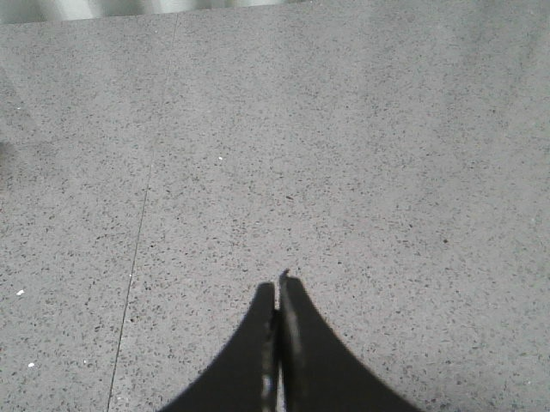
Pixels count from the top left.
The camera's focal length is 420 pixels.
| farther target (point x=326, y=115, point x=460, y=285) | Point x=326, y=115. |
| Euclidean point x=460, y=285–point x=120, y=136 | 33.4 cm. |
| extra depth of point x=120, y=136 over point x=314, y=238 | 9.1 cm. |
| true distance point x=39, y=217 to point x=290, y=367 | 34.2 cm. |
| farther of point x=290, y=367 and point x=487, y=199 | Point x=487, y=199. |
| distance from camera to point x=39, y=217 | 35.9 cm. |
| direct distance point x=314, y=238–point x=326, y=115 | 15.6 cm. |
